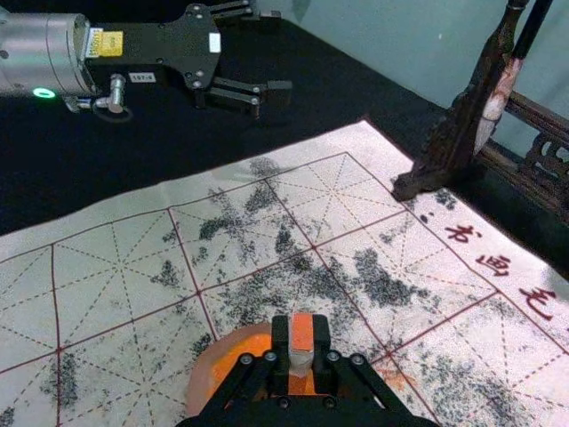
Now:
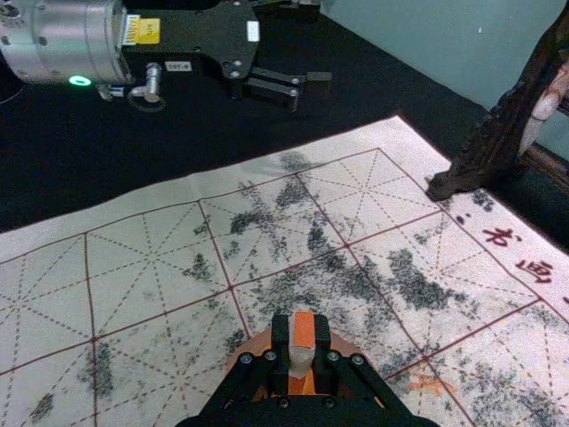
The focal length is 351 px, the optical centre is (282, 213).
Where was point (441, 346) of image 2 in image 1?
[404, 341]
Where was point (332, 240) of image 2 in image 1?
[300, 243]
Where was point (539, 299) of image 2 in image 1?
[496, 291]
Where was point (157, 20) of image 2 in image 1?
[120, 33]
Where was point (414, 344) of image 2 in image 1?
[378, 341]
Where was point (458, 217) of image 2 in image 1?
[422, 216]
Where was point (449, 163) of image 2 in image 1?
[411, 164]
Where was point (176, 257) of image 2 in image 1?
[144, 265]
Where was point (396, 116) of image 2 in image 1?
[364, 121]
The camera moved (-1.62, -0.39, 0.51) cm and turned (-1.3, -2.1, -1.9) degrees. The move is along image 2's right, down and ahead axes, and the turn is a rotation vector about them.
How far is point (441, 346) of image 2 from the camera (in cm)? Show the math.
Same point in image 1: (404, 341)
Lens distortion: small
Without the rotation = (404, 341) rotated by (1.3, 2.1, 1.9) degrees = (413, 338)
Shift in x = 413 − 441 = -28 px
Pixels from centre = 413 − 282 = 131 px
Depth = (focal length × move right − pixels from centre × move ahead) ÷ shift = (351 × (-1.62) − 131 × 0.51) ÷ (-28) = (-568.62 − 66.81) ÷ (-28) = -635.43 ÷ (-28) = 22.7 cm
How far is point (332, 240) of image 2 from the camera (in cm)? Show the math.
Same point in image 1: (300, 243)
Lens distortion: small
Without the rotation = (300, 243) rotated by (1.3, 2.1, 1.9) degrees = (312, 236)
Shift in x = 312 − 332 = -20 px
Pixels from centre = 312 − 282 = 30 px
Depth = (focal length × move right − pixels from centre × move ahead) ÷ shift = (351 × (-1.62) − 30 × 0.51) ÷ (-20) = (-568.62 − 15.3) ÷ (-20) = -583.92 ÷ (-20) = 29.2 cm
